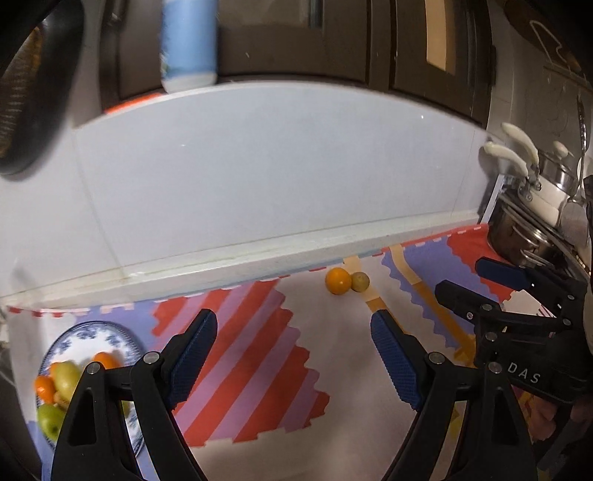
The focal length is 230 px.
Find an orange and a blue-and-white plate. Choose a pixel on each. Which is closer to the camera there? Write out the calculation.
Orange: pixel (338, 281), depth ≈ 28.6 cm
Blue-and-white plate: pixel (116, 343), depth ≈ 20.3 cm
Comparison: 20.3 < 28.6
Answer: blue-and-white plate
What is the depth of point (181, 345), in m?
0.08
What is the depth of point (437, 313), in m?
0.27
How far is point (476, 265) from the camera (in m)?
0.16
